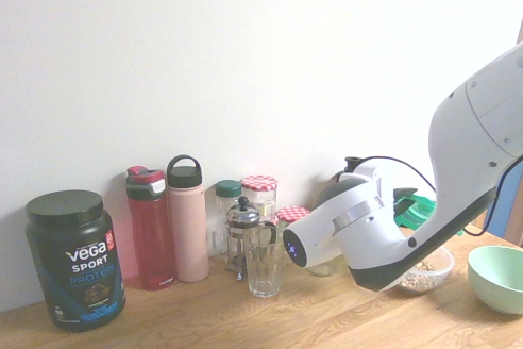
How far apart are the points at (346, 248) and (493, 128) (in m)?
0.281
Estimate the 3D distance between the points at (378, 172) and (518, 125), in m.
0.360
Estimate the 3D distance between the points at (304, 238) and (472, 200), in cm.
26.3
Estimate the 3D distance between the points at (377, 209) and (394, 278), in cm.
10.6
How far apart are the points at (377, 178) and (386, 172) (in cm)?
2.4
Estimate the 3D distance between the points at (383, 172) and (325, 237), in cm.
20.9
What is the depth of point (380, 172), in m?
0.774
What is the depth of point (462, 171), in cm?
47.8
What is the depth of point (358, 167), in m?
0.771
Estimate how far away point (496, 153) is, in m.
0.452
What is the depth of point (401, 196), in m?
0.861
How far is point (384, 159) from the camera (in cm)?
78.2
